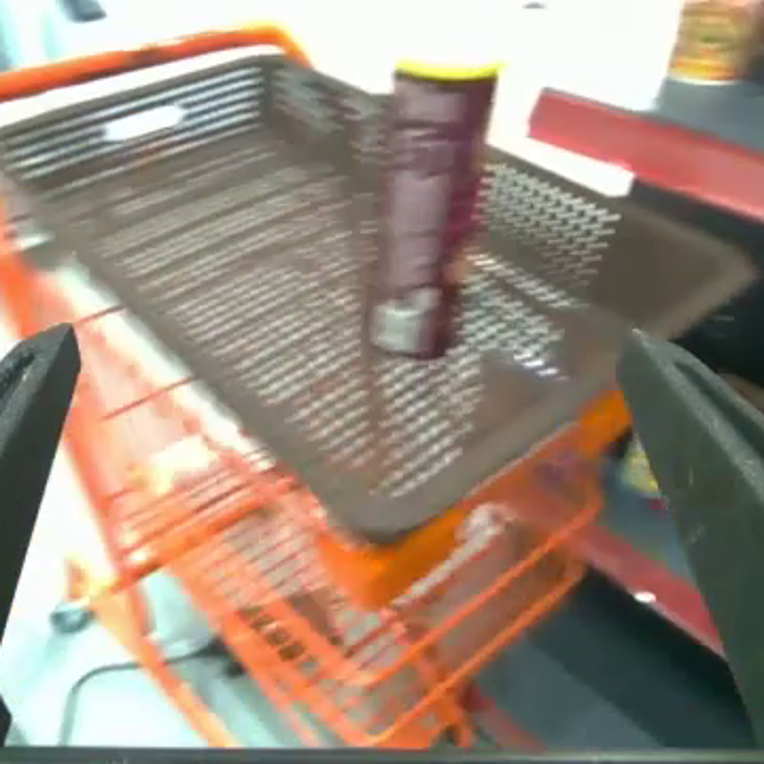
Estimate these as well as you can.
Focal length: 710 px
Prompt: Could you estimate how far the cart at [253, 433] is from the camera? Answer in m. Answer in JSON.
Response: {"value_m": 0.376}

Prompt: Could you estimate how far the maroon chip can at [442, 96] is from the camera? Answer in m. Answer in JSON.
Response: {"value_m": 0.368}

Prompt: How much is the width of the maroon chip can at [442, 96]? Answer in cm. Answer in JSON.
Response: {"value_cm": 5.2}

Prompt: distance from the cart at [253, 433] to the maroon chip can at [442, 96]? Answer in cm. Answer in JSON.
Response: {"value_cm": 20.2}

